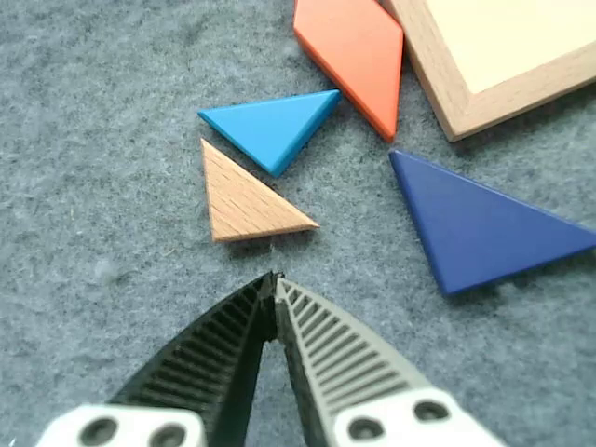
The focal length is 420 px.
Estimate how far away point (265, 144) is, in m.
0.134
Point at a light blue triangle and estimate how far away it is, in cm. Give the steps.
Position in the image: (270, 130)
Opposite edges: (269, 100), (280, 173)
Span in the image = √((280 - 269)² + (173 - 100)²) = 74 px
Physical span ≈ 2.4 cm
Distance from the camera = focal length · physical span / span in the image = 420 · 2.4 / 74 = 13.6 cm
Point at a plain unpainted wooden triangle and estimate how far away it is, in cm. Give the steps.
Position in the image: (247, 209)
Opposite edges: (217, 240), (260, 182)
Span in the image = √((260 - 217)² + (240 - 182)²) = 72 px
Physical span ≈ 2.3 cm
Distance from the camera = focal length · physical span / span in the image = 420 · 2.3 / 72 = 13.4 cm
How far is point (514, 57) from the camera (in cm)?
13.1
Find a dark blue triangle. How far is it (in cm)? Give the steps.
Position in the image: (482, 237)
Opposite edges: (453, 293), (496, 190)
Span in the image = √((496 - 453)² + (293 - 190)²) = 112 px
Physical span ≈ 3.2 cm
Distance from the camera = focal length · physical span / span in the image = 420 · 3.2 / 112 = 12.0 cm
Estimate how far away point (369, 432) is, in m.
0.071
